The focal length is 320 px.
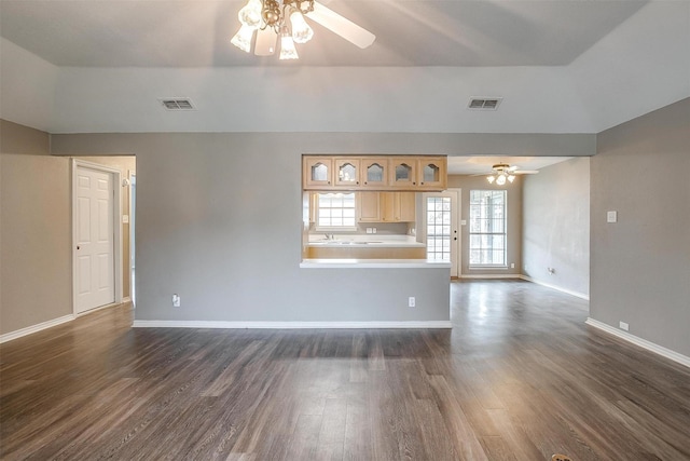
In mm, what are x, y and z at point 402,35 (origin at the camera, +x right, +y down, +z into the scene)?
(504, -1705, 2754)

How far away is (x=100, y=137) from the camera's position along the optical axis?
157 inches

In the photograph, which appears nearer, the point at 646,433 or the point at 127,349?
the point at 646,433

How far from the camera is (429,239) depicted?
758cm

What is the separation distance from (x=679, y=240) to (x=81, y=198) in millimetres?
7162

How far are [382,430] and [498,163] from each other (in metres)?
5.28

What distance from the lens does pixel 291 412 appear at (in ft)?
7.18

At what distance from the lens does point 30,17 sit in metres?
2.56

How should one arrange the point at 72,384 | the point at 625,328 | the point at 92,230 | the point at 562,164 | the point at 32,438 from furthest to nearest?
the point at 562,164 > the point at 92,230 > the point at 625,328 > the point at 72,384 > the point at 32,438

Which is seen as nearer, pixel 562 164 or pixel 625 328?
pixel 625 328

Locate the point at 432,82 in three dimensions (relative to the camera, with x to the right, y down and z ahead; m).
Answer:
(0.95, -1.59, 3.39)

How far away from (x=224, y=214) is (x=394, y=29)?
2.77m

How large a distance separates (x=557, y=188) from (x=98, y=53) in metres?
7.55

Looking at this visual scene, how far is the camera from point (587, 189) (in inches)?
222

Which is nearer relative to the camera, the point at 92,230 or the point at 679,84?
the point at 679,84

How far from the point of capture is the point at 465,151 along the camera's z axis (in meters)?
3.94

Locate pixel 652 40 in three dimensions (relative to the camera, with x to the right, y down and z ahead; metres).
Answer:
(2.57, -1.58, 2.63)

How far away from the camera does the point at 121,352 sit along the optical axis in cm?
322

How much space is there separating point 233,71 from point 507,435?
393 cm

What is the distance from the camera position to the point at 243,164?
13.0 ft

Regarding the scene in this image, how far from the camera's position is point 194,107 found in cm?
366

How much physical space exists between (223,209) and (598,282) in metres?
4.85

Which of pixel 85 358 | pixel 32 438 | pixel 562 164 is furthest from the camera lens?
pixel 562 164
